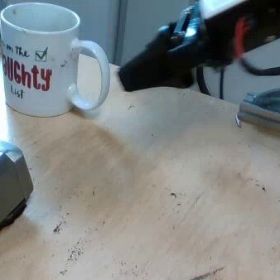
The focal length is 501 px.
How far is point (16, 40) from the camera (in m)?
0.50
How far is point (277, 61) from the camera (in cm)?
135.7
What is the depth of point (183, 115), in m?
0.60
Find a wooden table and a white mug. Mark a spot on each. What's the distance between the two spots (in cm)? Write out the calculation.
Wooden table: pixel (175, 248), depth ≈ 42.3 cm
White mug: pixel (40, 59), depth ≈ 50.8 cm
Offset in the image plane ≈ 22.4 cm
Depth offset = 50.8 - 42.3 = 8.5 cm
Straight-line distance = √(offset in the image plane² + depth offset²) = √(22.4² + 8.5²) = 24.0 cm
